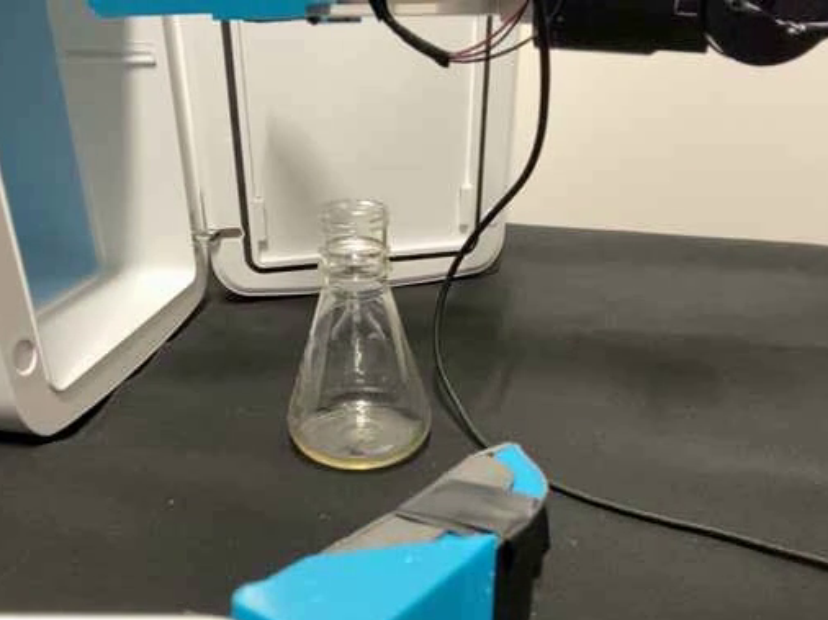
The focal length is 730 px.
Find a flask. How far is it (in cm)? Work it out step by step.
Location: (360, 413)
Opposite edges: (359, 200), (359, 468)
Apparent size = 468 - 200 = 268 px
Actual size ≈ 13.8 cm
Distance from the camera = focal length × actual size / apparent size = 730 × 13.8 / 268 = 37.6 cm
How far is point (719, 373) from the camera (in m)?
0.50
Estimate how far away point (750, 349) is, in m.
0.54
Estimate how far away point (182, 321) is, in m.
0.56
